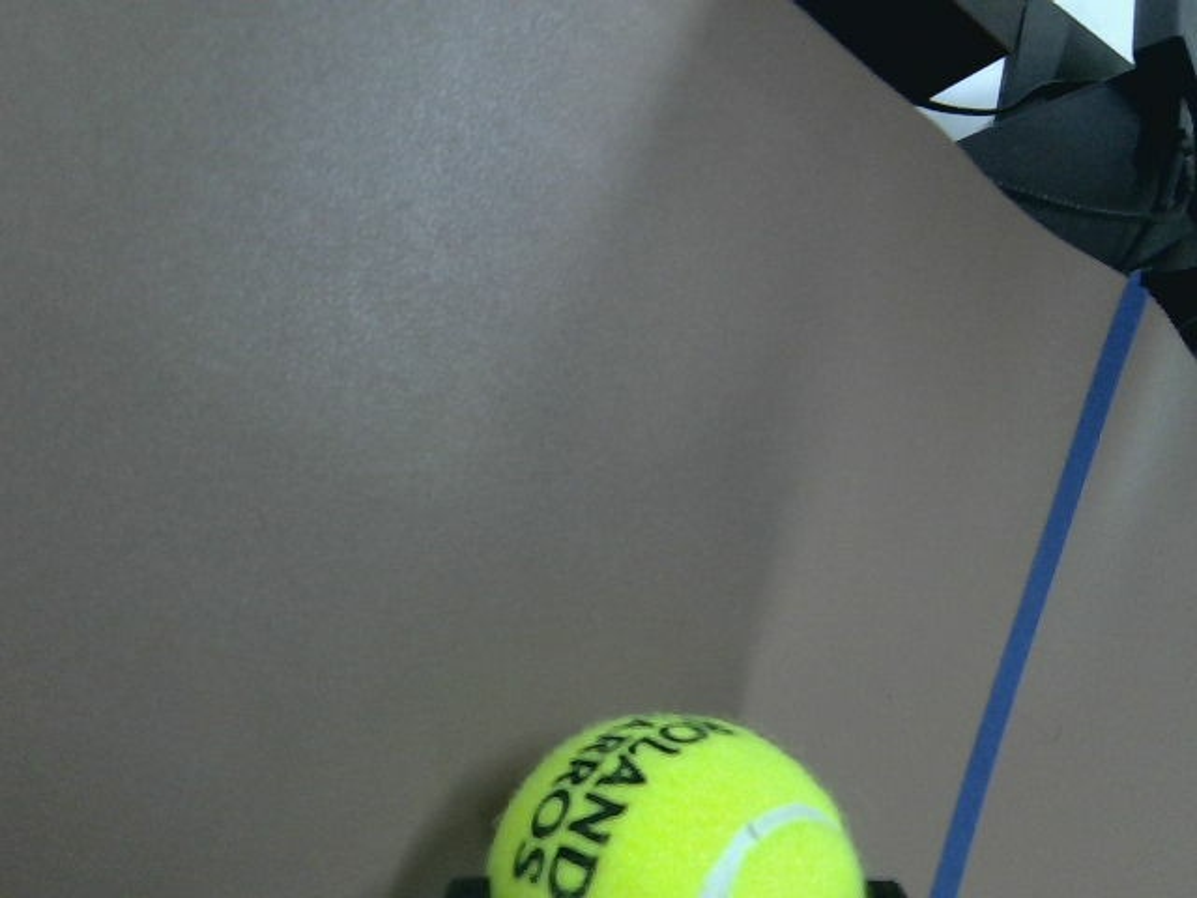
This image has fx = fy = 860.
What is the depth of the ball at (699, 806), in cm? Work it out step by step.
Physical size ≈ 6.2 cm
Opposite edges: (509, 806), (835, 806)
Size in the image = 835 − 509 = 326 px
Distance from the camera = focal length × physical size / size in the image = 860 × 6.2 / 326 = 16.4 cm
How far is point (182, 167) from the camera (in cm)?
16.5
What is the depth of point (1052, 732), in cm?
26.3
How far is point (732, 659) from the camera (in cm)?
21.3
